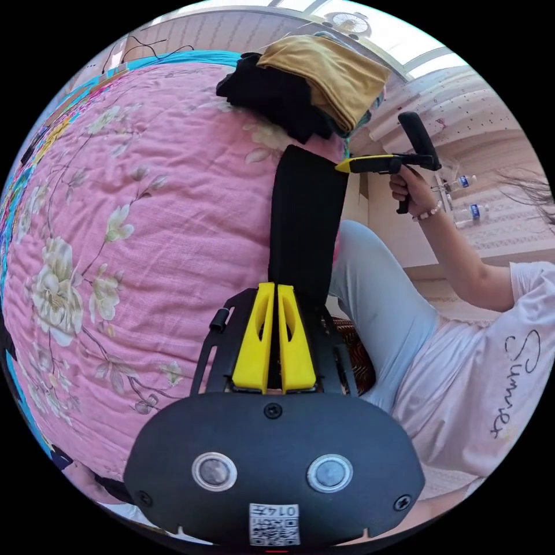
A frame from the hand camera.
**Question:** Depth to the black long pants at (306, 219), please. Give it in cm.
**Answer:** 25.3

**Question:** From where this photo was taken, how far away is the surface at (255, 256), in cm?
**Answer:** 23.8

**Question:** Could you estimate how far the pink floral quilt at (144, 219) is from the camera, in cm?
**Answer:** 17.3

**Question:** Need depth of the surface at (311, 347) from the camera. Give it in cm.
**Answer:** 7.5

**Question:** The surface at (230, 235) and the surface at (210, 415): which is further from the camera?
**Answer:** surface at (230, 235)

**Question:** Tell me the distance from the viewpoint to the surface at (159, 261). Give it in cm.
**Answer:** 18.3

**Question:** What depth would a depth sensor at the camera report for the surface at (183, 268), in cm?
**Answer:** 19.7

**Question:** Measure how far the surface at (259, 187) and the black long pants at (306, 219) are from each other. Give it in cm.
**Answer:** 9.5

